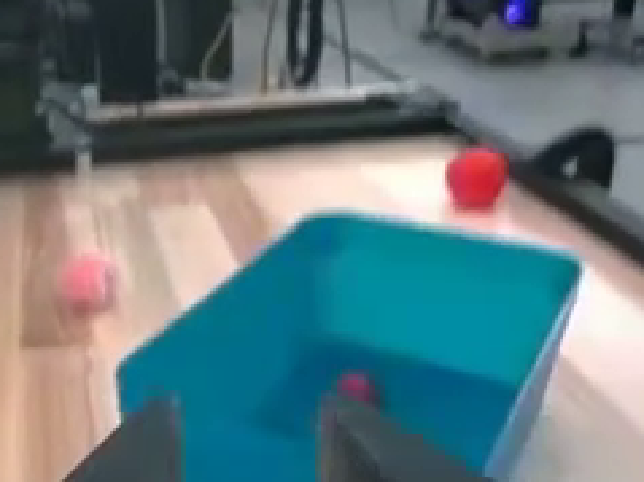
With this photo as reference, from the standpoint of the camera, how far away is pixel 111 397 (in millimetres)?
398

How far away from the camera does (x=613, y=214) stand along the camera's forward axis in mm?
593

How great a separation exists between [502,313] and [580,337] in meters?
0.074

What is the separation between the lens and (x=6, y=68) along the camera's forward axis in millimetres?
652

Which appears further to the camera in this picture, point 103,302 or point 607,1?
point 607,1

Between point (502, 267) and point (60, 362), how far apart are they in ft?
0.708

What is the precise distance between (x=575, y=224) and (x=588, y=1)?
4.719m

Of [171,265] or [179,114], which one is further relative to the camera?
[179,114]

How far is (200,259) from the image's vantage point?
0.541 m

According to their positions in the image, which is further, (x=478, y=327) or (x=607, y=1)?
(x=607, y=1)

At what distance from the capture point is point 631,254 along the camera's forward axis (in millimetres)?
560

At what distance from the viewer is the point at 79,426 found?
374 mm

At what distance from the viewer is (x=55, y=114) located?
71.8 cm

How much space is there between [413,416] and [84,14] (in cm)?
77.6

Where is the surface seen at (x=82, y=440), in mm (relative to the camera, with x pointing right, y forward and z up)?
(-105, 366, -87)

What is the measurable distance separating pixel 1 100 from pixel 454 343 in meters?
0.420

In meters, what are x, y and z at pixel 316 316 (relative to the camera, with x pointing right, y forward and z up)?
(-0.005, 0.444, -0.038)

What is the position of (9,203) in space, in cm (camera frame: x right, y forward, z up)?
(-23.0, 61.6, 2.8)

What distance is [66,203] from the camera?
620mm

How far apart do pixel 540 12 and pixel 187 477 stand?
476.1 cm

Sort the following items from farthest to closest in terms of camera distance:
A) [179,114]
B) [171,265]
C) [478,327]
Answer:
[179,114] → [171,265] → [478,327]

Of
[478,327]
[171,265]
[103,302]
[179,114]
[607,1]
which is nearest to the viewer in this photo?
[478,327]

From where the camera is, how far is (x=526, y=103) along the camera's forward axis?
405.9cm
